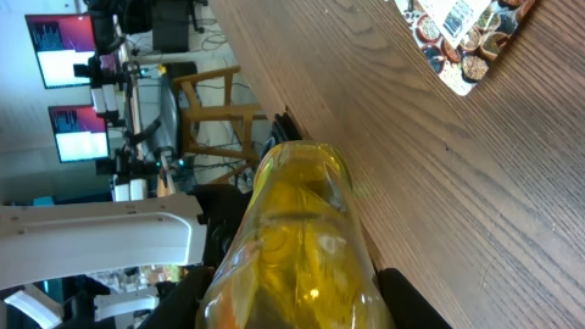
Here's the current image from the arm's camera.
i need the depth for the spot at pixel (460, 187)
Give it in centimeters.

31.0 centimeters

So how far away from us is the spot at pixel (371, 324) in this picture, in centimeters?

7.9 centimeters

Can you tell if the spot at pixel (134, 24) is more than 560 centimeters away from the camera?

No

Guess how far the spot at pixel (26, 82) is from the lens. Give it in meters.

3.887 meters

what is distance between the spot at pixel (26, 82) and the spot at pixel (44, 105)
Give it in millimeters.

265 millimeters

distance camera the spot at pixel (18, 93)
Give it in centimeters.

388.3 centimeters

